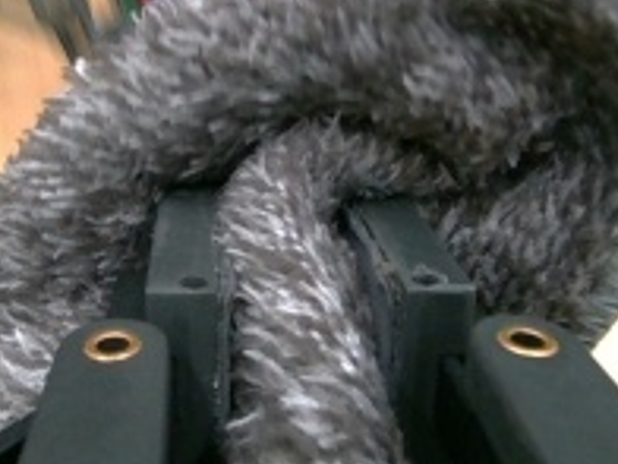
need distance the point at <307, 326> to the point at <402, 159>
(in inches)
1.1 in
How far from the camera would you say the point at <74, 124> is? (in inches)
3.2 in
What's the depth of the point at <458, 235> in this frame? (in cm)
9.7 cm
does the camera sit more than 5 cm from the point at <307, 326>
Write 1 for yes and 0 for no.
1
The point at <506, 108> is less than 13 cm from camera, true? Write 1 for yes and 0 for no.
1
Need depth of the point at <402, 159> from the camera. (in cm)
9.1 cm
